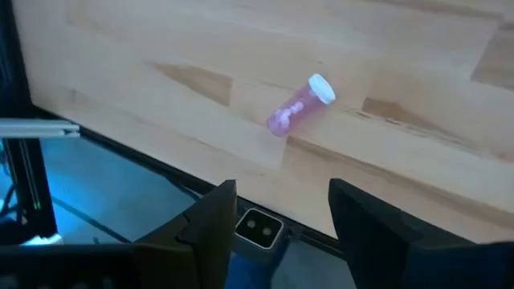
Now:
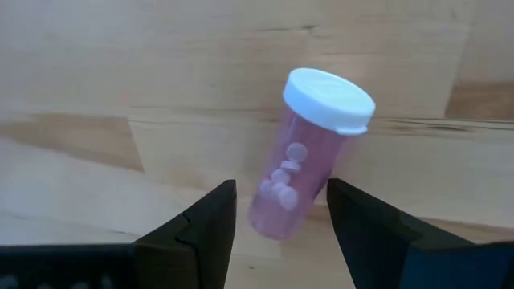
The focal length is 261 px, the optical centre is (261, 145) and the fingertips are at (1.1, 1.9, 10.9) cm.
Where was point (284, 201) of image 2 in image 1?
[283, 123]
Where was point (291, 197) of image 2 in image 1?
[286, 123]
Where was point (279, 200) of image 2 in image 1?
[281, 122]
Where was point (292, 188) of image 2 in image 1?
[288, 119]
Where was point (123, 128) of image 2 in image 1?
[228, 83]
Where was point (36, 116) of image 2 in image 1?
[189, 66]
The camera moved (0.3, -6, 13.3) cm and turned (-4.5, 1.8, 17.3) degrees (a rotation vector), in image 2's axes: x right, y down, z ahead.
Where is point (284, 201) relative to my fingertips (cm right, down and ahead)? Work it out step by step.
Same point in image 1: (283, 123)
Lens distortion: small
Without the rotation = (283, 123) rotated by (4.5, -1.8, -17.3) degrees = (264, 98)
Disparity in y = 98 - 201 = -103 px
Pixels from centre = 98 - 145 = -47 px
Depth = (focal length * move down - pixels from centre * move ahead) / disparity = (261 * (-6) - (-47) * 13.3) / (-103) = (-1566 - (-625.1)) / (-103) = -940.9 / (-103) = 9.1 cm
Right of the camera = (x - centre x) * depth / focal length = (284 - 261) * 9.1 / 261 = 0.8 cm
Down from the camera = (y - centre y) * depth / focal length = (201 - 145) * 9.1 / 261 = 2.0 cm
Offset = (right, down, depth) - fingertips = (0.8, 2.0, 9.1) - (1.1, 1.9, 10.9) = (-0.3, 0.1, -1.8) cm
If I closed now, would that point be between the fingertips? yes
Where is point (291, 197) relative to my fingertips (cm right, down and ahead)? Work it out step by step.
Same point in image 1: (286, 123)
Lens distortion: small
Without the rotation = (286, 123) rotated by (4.5, -1.8, -17.3) degrees = (267, 97)
Disparity in y = 97 - 197 = -100 px
Pixels from centre = 97 - 145 = -48 px
Depth = (focal length * move down - pixels from centre * move ahead) / disparity = (261 * (-6) - (-48) * 13.3) / (-100) = (-1566 - (-638.4)) / (-100) = -927.6 / (-100) = 9.3 cm
Right of the camera = (x - centre x) * depth / focal length = (291 - 261) * 9.3 / 261 = 1.1 cm
Down from the camera = (y - centre y) * depth / focal length = (197 - 145) * 9.3 / 261 = 1.9 cm
Offset = (right, down, depth) - fingertips = (1.1, 1.9, 9.3) - (1.1, 1.9, 10.9) = (0.0, 0.0, -1.6) cm
If I closed now, would that point be between the fingertips? yes
